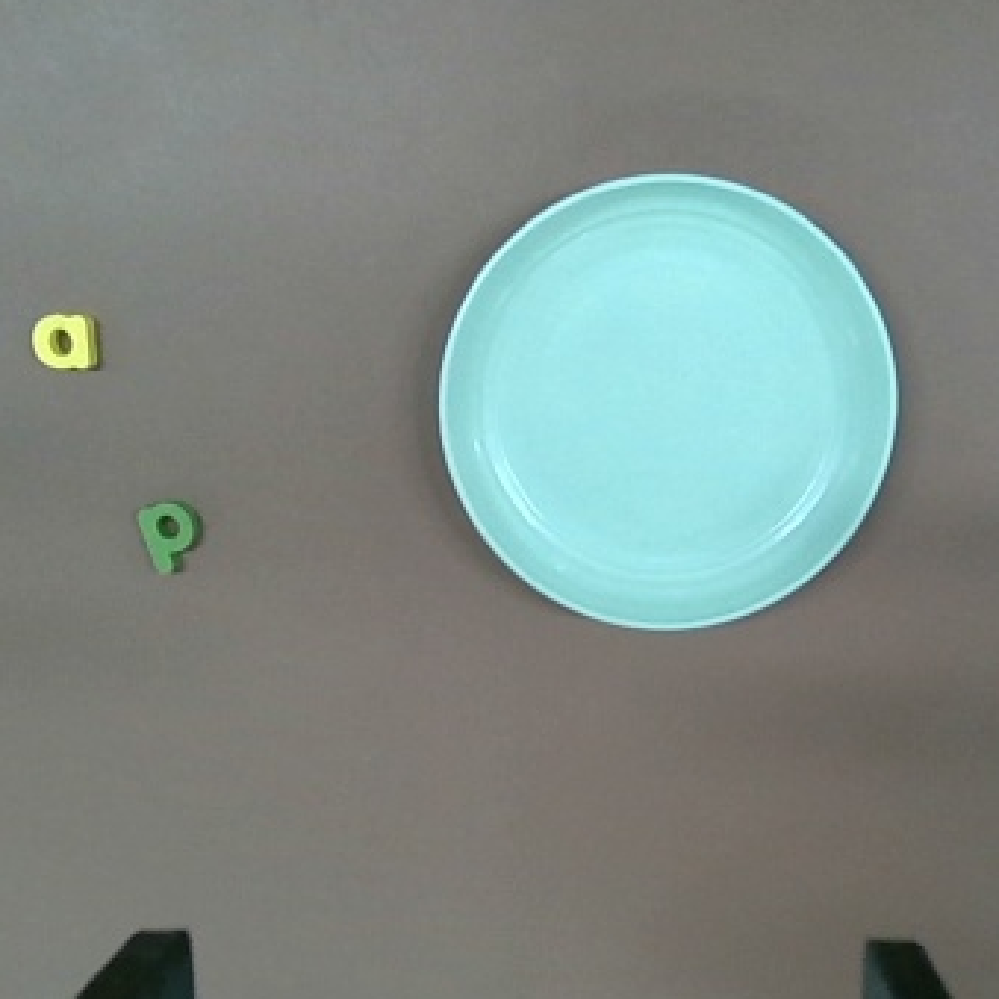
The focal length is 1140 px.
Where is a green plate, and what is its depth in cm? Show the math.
Pixel: (667, 399)
Opposite edges: (440, 402), (897, 402)
Span in the image = 897 − 440 = 457 px
True span ≈ 19.9 cm
Depth = focal length × true span ÷ span in the image = 1140 × 19.9 ÷ 457 = 49.6 cm
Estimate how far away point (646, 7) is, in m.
0.477
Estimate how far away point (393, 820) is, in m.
0.578
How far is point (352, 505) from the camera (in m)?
0.535
